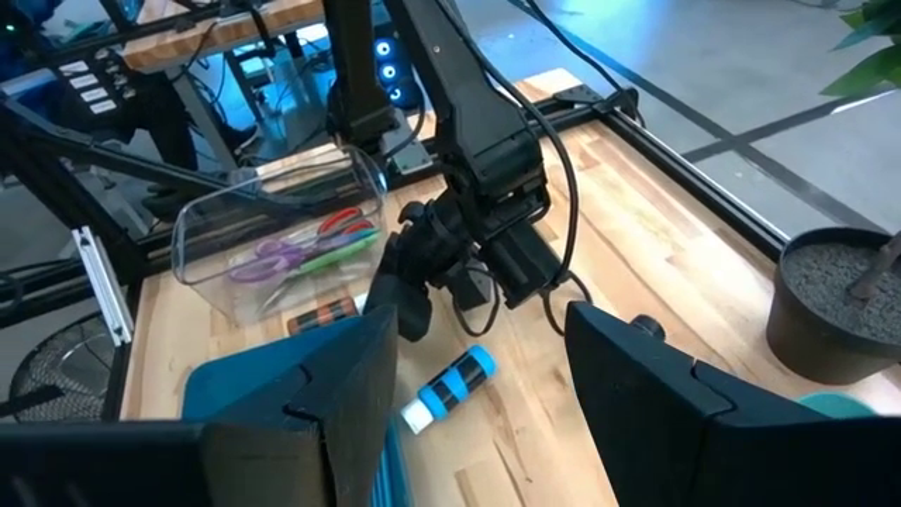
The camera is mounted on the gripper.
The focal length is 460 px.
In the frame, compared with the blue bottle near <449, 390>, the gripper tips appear higher.
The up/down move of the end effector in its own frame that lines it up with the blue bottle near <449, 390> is 216 millimeters down.
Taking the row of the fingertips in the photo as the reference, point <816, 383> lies below it.
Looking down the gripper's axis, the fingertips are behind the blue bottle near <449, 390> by 257 millimeters.
